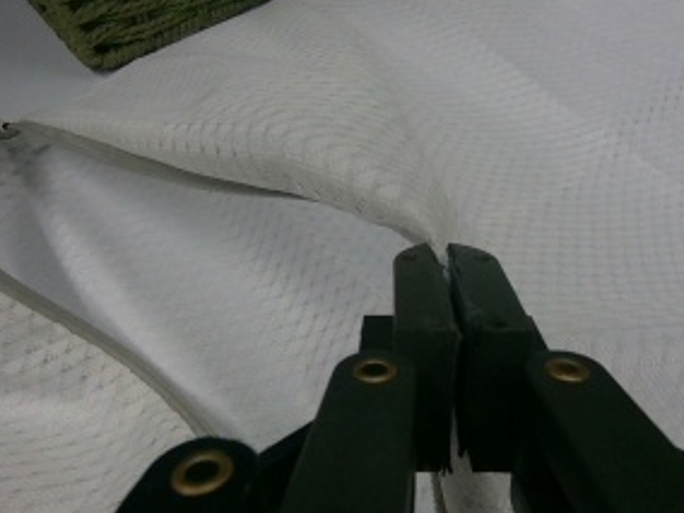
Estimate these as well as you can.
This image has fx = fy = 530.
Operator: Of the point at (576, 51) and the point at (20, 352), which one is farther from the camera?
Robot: The point at (576, 51).
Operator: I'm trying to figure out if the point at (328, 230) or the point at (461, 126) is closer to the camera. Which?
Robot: The point at (328, 230).
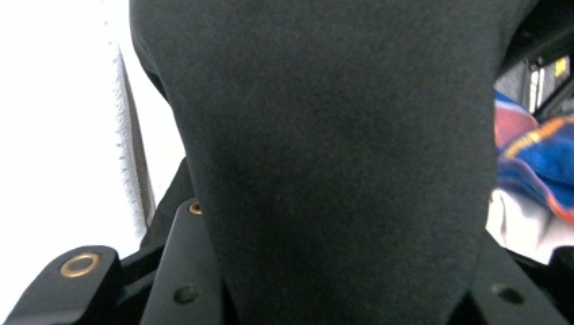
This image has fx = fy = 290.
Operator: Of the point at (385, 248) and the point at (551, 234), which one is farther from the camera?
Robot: The point at (551, 234).
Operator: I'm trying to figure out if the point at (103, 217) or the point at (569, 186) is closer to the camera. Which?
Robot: The point at (103, 217).
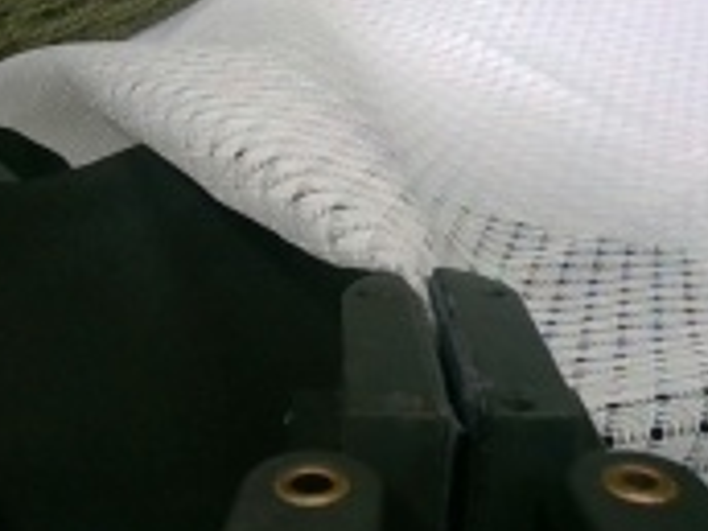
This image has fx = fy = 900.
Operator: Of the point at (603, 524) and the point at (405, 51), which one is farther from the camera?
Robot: The point at (405, 51).
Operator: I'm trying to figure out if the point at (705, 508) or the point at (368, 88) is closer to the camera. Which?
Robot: The point at (705, 508).
